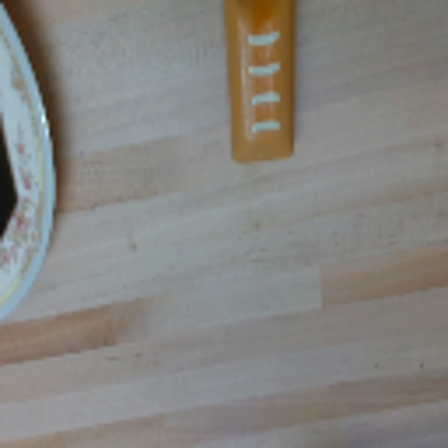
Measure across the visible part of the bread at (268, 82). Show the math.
Real size ≈ 4.5 cm
Edge pixels: (229, 82), (292, 82)
Apparent size = 292 - 229 = 63 px
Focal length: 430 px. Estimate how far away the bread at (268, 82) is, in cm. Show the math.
Depth = focal length × real size / apparent size = 430 × 4.5 / 63 = 30.7 cm
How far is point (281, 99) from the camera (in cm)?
31.3
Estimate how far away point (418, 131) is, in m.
0.341
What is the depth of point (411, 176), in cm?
35.5
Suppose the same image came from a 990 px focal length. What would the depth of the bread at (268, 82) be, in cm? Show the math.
Depth = focal length × real size / apparent size = 990 × 4.5 / 63 = 70.7 cm
